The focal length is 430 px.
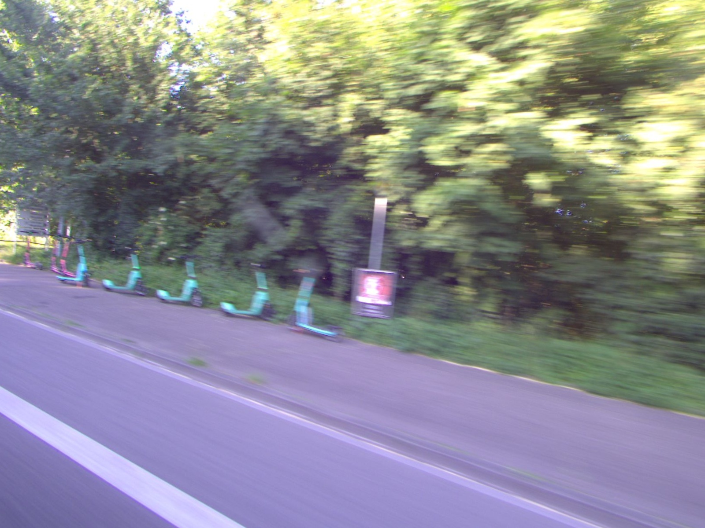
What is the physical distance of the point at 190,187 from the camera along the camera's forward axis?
554 inches

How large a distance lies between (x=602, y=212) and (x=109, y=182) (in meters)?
14.9

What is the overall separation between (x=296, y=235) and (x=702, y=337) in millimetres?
8052

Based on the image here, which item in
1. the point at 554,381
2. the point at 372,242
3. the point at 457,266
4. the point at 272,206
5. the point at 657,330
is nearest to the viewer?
the point at 554,381

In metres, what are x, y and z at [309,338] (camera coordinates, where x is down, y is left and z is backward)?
(1.32, 0.79, -7.97)

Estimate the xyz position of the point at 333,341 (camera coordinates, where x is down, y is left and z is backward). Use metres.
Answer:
(1.33, 0.34, -7.75)

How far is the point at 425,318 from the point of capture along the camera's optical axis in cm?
872

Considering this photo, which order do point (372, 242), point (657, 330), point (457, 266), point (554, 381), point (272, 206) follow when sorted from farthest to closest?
point (272, 206) → point (372, 242) → point (457, 266) → point (657, 330) → point (554, 381)

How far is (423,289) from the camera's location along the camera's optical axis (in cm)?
935

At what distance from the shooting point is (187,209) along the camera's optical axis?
45.9ft

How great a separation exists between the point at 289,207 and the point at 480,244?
4.21 m

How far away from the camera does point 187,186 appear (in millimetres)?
13901

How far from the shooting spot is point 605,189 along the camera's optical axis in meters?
6.31

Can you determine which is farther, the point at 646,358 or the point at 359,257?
the point at 359,257

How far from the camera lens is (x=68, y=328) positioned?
7.00 meters

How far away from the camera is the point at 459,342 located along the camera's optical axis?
7.28 meters

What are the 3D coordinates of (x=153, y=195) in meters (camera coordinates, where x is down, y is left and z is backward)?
(-2.17, 6.51, -14.43)

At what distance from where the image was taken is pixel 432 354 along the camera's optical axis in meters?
7.35

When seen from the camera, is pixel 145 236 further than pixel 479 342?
Yes

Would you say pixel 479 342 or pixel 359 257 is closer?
pixel 479 342

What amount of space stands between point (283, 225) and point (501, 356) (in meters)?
7.05

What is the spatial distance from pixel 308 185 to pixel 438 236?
138 inches

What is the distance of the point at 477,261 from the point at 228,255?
751 cm
